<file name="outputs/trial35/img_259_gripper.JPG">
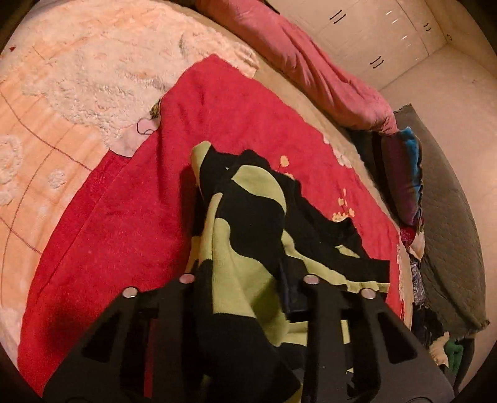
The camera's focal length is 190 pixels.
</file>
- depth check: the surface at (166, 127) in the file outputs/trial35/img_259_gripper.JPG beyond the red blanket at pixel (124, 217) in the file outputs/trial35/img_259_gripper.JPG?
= Yes
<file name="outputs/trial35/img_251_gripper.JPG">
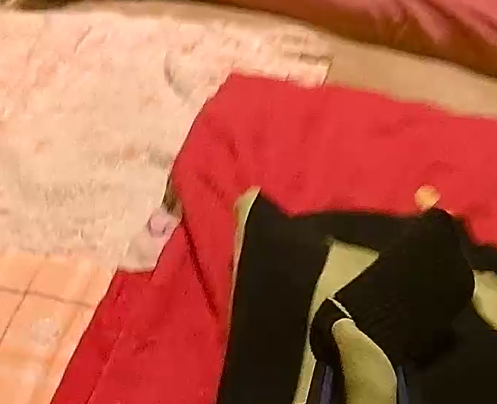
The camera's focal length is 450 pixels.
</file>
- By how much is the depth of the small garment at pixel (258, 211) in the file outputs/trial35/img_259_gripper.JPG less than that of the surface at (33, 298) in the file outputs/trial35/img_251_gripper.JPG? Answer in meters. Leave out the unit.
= 0.120
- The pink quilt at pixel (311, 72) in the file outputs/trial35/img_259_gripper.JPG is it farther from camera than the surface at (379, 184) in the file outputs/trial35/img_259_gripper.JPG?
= No
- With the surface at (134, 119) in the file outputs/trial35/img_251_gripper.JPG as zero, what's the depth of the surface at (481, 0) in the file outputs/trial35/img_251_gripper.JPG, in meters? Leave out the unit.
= 0.229
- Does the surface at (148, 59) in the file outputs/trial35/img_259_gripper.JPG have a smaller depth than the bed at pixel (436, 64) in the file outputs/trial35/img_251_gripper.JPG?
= Yes
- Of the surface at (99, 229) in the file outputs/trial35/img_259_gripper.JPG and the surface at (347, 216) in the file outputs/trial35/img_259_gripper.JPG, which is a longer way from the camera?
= surface at (347, 216) in the file outputs/trial35/img_259_gripper.JPG
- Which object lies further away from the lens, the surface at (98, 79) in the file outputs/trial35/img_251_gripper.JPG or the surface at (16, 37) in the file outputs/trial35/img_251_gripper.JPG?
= surface at (16, 37) in the file outputs/trial35/img_251_gripper.JPG
